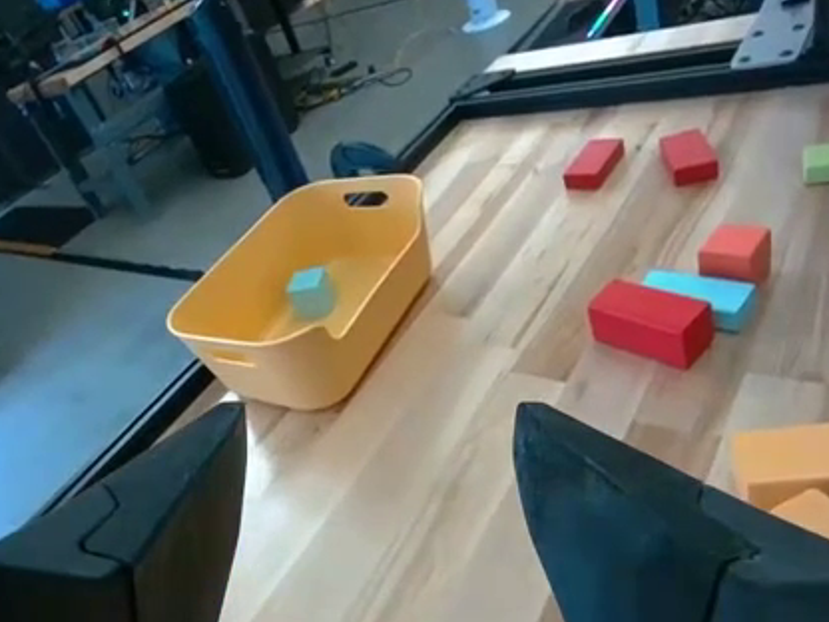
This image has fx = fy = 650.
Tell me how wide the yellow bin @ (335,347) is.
21.9 cm.
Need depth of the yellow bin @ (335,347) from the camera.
42.9 cm.
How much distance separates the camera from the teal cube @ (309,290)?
53.5 cm.
